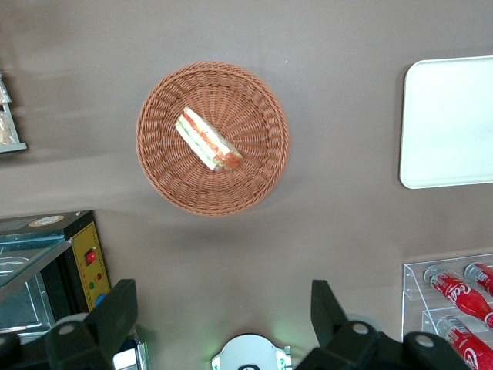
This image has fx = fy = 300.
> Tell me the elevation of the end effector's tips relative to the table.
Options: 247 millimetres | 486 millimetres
486 millimetres
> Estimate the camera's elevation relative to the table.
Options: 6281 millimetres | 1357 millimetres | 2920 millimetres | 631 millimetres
631 millimetres
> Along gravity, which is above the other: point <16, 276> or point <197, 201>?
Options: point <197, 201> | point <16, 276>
point <16, 276>
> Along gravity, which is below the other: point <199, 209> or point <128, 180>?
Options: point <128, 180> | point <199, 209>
point <128, 180>
